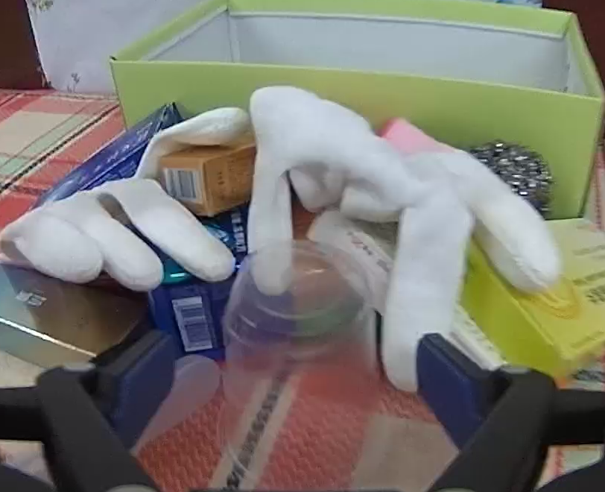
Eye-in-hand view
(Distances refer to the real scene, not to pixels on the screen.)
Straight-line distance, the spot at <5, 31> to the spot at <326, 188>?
Roughly 51.7 cm.
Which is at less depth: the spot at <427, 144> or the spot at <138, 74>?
The spot at <427, 144>.
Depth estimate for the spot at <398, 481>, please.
Roughly 19.3 cm.
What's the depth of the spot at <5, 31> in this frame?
Roughly 52.1 cm.
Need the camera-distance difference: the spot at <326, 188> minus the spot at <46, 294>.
Roughly -5.5 cm.
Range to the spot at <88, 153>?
Roughly 40.2 cm.
